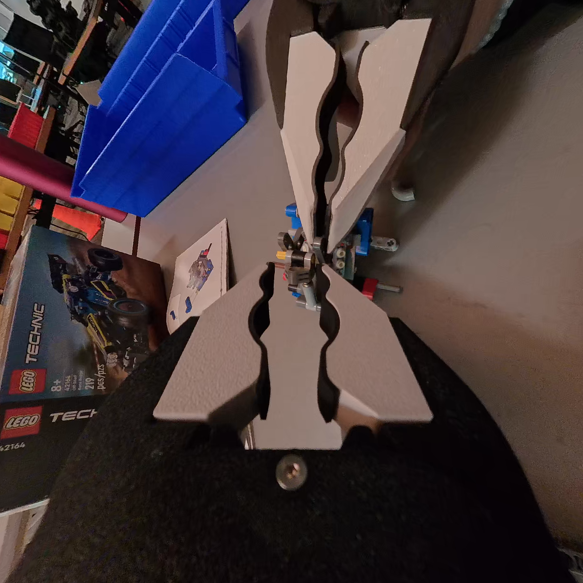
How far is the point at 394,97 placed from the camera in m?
0.114

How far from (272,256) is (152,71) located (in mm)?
426

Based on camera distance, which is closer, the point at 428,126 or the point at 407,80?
the point at 407,80

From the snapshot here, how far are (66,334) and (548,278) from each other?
36.6 cm

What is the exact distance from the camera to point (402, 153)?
0.503ft

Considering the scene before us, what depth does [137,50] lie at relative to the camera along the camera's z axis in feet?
1.348

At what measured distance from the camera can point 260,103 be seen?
0.337 metres

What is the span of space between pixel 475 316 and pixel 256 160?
0.279 m

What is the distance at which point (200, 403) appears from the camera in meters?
0.066

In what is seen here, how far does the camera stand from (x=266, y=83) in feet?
1.111

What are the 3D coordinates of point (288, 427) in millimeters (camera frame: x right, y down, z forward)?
(-2, 109, 205)

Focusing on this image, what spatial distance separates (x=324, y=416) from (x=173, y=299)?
0.295 meters

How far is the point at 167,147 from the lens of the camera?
352 mm

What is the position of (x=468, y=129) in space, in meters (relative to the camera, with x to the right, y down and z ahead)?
(0.121, -0.110, 0.177)

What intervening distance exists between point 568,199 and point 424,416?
0.524 ft

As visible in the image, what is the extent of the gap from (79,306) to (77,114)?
6.451m

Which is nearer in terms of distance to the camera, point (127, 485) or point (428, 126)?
point (127, 485)

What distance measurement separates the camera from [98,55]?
2424 millimetres

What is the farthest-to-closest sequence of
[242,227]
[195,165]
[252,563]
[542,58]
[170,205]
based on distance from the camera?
[170,205]
[195,165]
[242,227]
[542,58]
[252,563]

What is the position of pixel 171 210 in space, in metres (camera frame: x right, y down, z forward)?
(-0.191, -0.128, 0.416)

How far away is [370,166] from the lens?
0.121 meters

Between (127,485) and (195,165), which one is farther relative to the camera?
(195,165)

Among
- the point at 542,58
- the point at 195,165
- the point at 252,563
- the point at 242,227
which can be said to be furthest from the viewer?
the point at 195,165
